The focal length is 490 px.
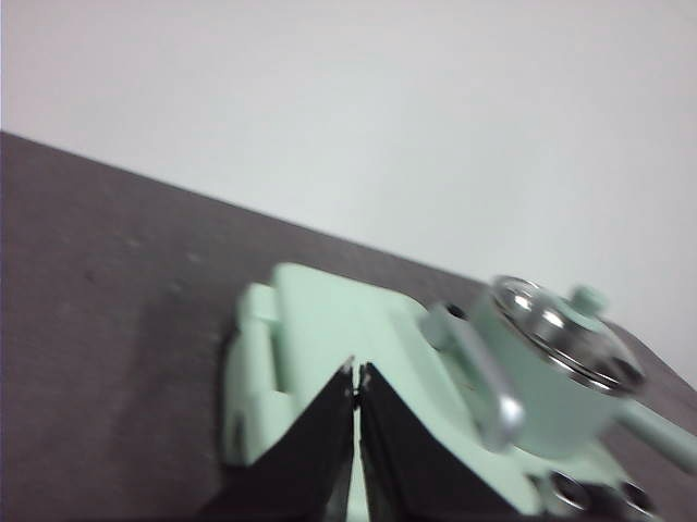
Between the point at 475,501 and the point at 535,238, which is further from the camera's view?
the point at 535,238

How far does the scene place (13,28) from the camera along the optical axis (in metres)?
0.567

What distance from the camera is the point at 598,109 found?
32.52 inches

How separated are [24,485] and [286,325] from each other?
0.593ft

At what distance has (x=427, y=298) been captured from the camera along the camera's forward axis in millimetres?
752

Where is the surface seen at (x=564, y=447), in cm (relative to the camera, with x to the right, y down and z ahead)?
(17.6, 15.8, 42.0)

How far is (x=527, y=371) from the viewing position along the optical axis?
1.325ft

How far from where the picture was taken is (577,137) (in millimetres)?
843

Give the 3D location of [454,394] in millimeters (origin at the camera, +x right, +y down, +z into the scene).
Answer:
(75, 102, 382)

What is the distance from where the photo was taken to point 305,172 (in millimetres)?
748

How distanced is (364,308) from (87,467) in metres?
0.234

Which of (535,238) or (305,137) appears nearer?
(305,137)

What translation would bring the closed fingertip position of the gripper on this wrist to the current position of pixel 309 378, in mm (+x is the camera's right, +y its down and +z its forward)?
(-32, 47, 200)

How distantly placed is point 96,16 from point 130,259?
12.13 inches

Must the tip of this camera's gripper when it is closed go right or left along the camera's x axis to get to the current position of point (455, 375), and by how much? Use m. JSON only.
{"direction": "right", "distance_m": 0.079}

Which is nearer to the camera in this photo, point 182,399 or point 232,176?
point 182,399

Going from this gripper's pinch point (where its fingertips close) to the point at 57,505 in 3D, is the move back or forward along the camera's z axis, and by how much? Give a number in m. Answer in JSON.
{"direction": "forward", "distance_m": 0.151}

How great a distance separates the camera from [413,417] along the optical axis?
94 millimetres

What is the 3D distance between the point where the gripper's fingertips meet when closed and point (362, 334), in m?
0.278

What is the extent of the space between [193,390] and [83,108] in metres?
0.438

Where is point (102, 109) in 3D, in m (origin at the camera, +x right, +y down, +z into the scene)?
(-0.324, -0.195, 0.634)

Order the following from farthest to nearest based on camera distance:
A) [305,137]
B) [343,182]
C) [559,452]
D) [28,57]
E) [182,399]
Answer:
[343,182]
[305,137]
[28,57]
[559,452]
[182,399]

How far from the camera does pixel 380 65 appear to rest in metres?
0.698

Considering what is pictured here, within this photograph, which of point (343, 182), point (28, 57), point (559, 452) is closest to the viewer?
point (559, 452)

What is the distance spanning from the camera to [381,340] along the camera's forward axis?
1.325 feet

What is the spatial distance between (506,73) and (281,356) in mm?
604

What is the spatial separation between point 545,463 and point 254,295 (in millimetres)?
279
